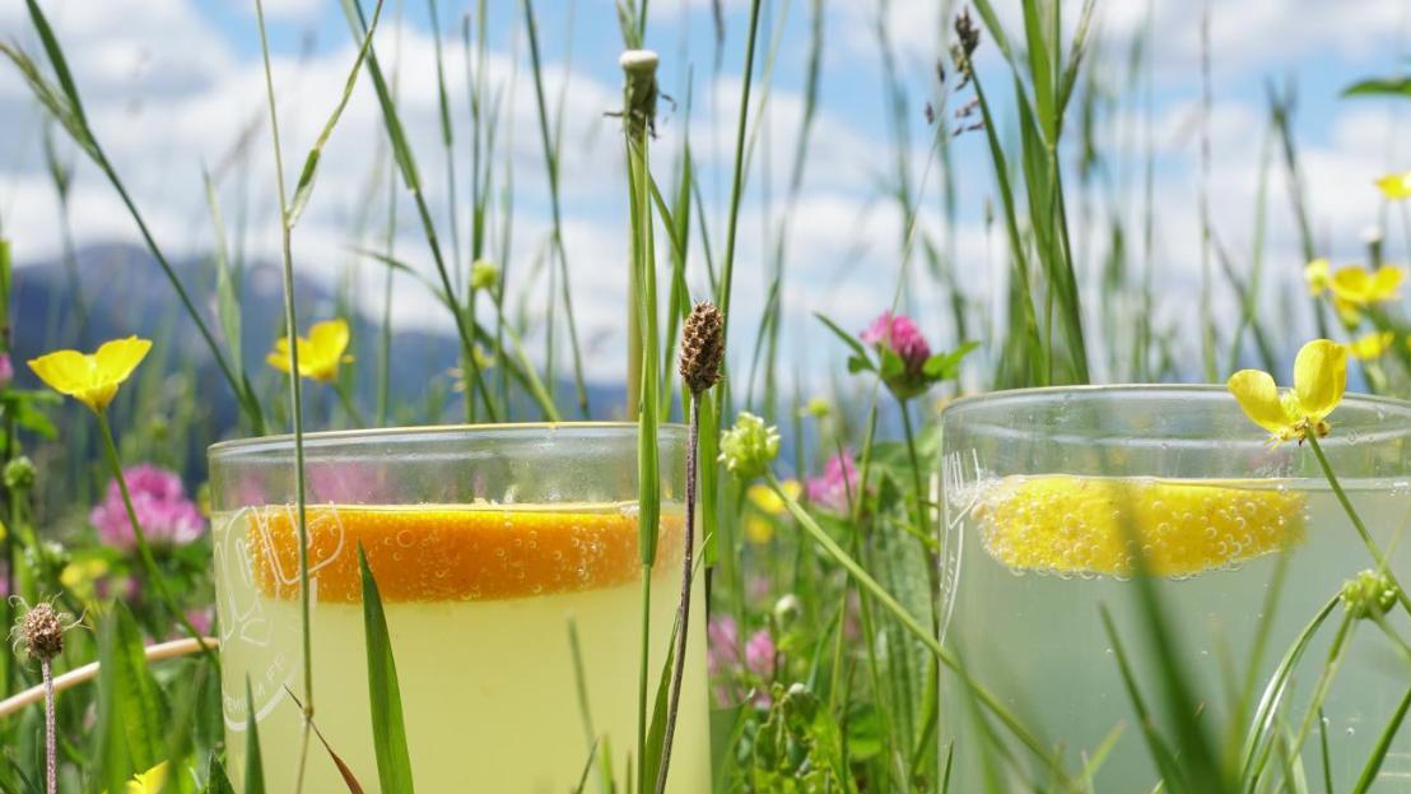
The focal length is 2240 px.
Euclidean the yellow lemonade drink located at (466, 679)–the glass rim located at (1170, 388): 123mm
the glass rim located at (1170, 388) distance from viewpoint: 363mm
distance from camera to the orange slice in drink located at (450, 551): 355mm
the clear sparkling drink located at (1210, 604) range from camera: 366mm
